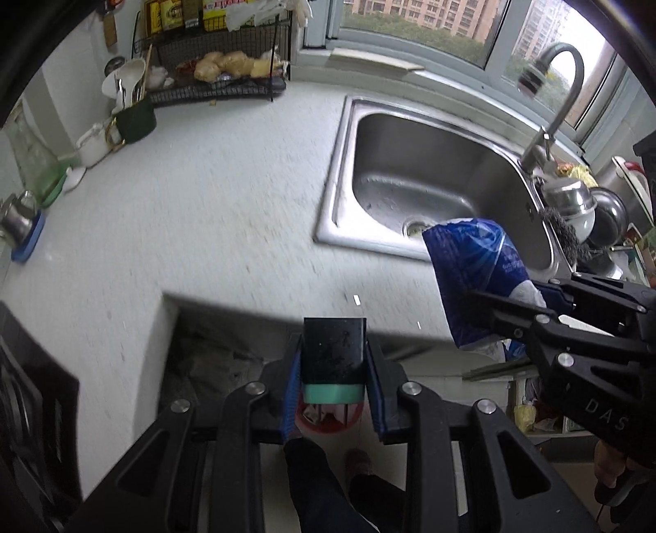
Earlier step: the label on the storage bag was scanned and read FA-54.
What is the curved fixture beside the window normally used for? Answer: Running water for washing
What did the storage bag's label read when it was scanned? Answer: FA-54
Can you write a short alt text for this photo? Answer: A blue plastic packet is held by a black gripper over a pale kitchen counter in front of a window.
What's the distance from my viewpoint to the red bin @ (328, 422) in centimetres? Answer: 71.0 centimetres
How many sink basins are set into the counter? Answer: There is one sink basin.
